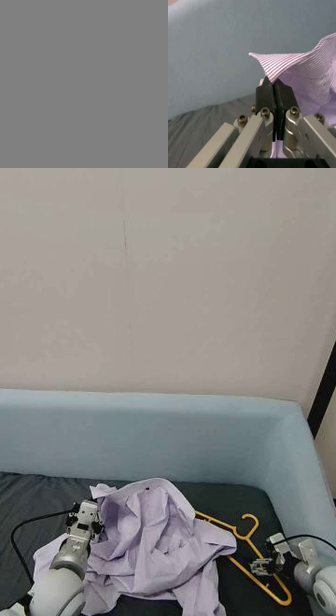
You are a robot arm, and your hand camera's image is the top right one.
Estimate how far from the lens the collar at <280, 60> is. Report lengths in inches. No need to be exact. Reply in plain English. The estimated depth of the collar at <280, 60> from the camera is 5 inches.
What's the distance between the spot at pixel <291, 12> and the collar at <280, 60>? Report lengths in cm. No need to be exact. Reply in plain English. The real-world distance between the spot at pixel <291, 12> and the collar at <280, 60> is approximately 36 centimetres.
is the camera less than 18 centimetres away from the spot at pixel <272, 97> Yes.
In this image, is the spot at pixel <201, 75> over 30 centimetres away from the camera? Yes.
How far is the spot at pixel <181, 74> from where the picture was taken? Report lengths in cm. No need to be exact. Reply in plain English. The distance between the lens and the spot at pixel <181, 74> is 57 centimetres.
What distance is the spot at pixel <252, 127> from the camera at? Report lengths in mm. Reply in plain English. Seen from the camera, the spot at pixel <252, 127> lies at a depth of 74 millimetres.
